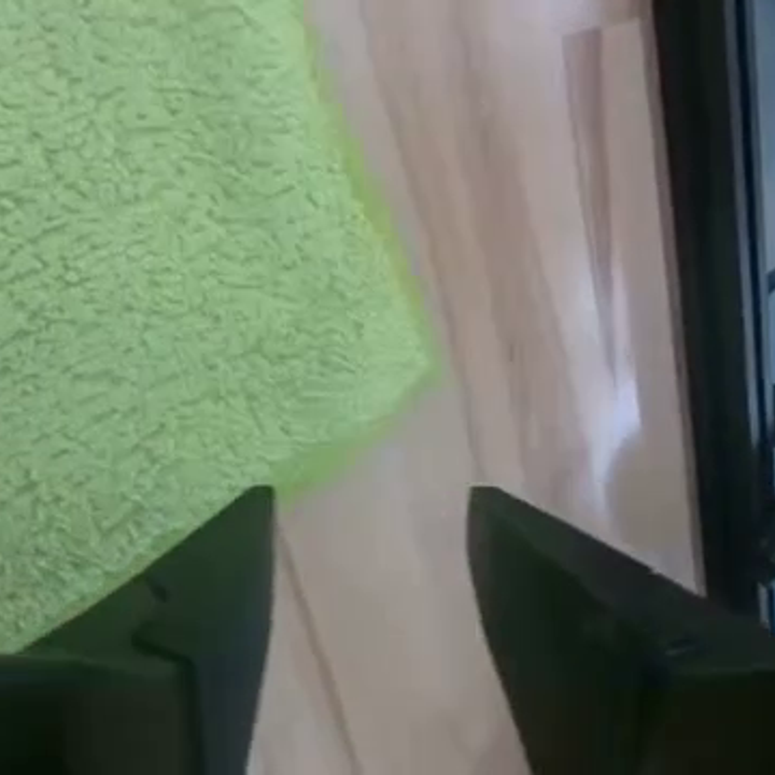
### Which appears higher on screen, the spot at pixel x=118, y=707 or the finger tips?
the finger tips

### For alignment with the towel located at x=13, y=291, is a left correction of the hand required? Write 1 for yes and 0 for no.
1

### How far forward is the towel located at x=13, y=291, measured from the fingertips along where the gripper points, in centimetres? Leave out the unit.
1.5

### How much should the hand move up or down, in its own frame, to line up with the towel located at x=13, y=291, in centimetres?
up 3.1

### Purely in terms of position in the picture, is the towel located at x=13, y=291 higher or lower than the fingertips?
higher

